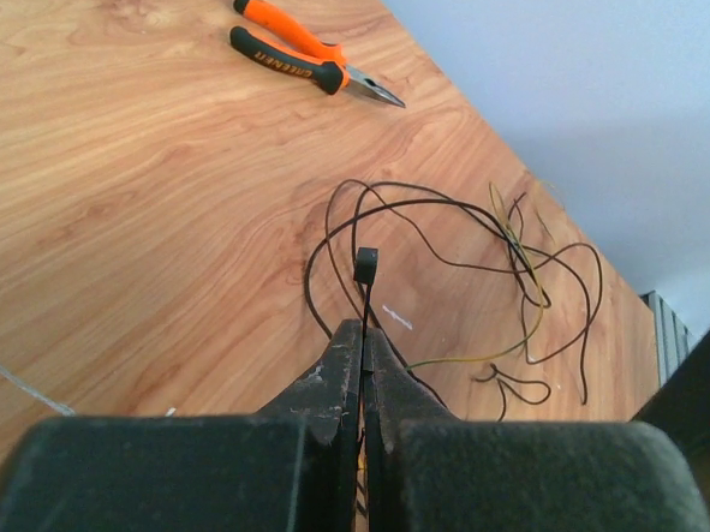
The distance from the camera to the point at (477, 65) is 61 cm.
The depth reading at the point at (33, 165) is 21 cm.
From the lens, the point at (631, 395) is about 45 cm away.
